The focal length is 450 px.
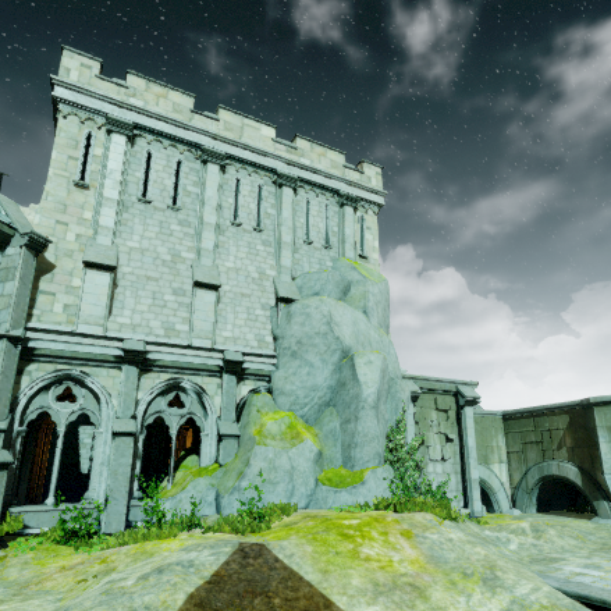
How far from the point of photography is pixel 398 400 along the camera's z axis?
640 inches

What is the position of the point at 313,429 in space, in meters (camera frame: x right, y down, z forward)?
(0.35, 4.49, 15.68)

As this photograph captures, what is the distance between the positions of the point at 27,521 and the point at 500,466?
18.9 m

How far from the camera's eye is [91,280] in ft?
49.7

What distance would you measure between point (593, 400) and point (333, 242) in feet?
42.3

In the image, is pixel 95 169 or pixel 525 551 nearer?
pixel 525 551

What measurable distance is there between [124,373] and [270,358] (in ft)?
16.1

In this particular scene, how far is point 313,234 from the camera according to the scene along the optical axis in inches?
801

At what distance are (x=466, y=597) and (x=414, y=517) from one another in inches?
145

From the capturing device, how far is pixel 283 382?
53.7 ft

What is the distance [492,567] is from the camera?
8.51 meters

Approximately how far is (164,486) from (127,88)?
1480cm

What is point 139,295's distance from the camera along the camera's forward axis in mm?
16009

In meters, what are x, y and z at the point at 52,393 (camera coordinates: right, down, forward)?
(-7.60, 2.74, 14.17)

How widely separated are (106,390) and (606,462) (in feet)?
60.4

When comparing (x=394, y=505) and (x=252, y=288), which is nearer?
(x=394, y=505)

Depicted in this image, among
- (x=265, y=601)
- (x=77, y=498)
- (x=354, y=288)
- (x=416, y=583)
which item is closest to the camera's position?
(x=265, y=601)

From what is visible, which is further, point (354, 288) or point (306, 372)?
point (354, 288)

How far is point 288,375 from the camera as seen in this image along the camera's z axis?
16.4 metres

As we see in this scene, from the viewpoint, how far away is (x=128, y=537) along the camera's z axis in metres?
11.6

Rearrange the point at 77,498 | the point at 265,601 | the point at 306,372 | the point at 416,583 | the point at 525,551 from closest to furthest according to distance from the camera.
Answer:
the point at 265,601, the point at 416,583, the point at 525,551, the point at 306,372, the point at 77,498

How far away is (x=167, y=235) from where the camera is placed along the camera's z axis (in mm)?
17370

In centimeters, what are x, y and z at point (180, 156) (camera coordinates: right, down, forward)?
(-481, -576, 1878)
